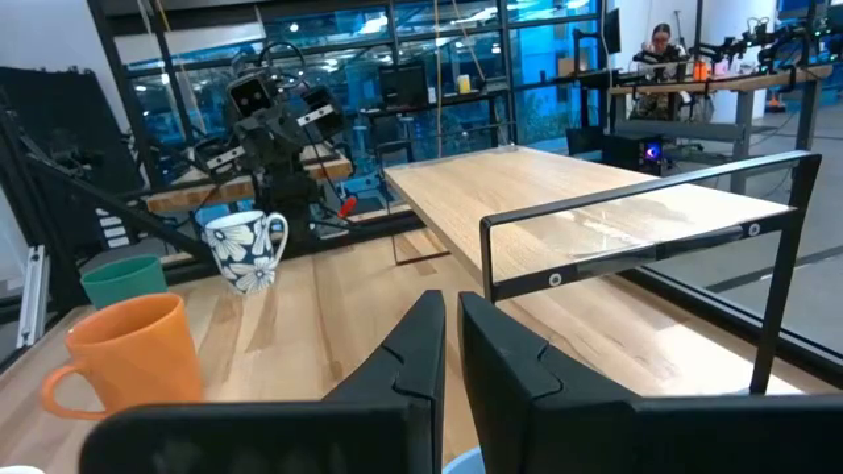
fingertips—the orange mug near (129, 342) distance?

That's about 334 millimeters.

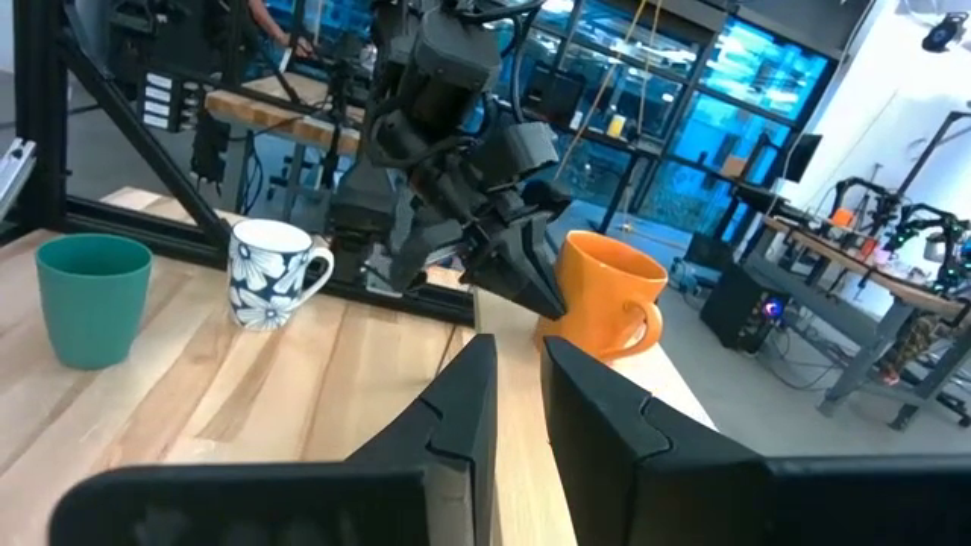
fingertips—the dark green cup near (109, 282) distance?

That's about 419 millimeters.

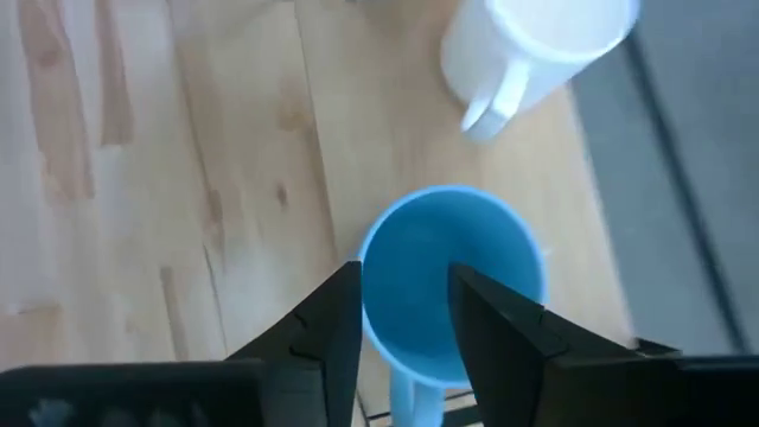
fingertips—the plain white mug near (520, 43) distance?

That's about 148 millimeters.

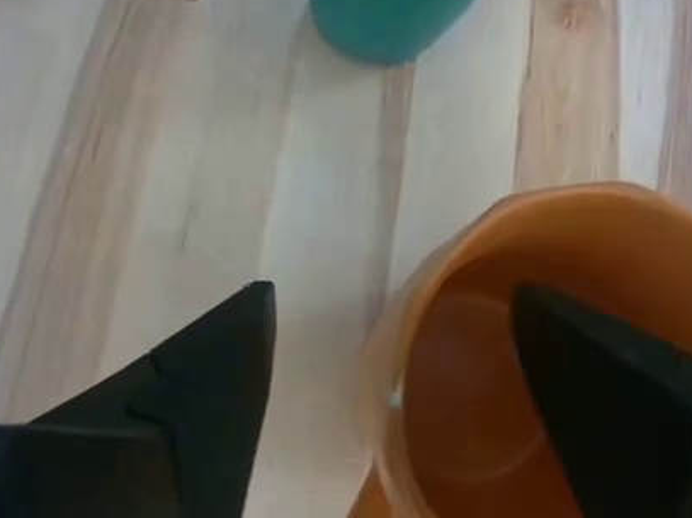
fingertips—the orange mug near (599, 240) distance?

That's about 51 millimeters.

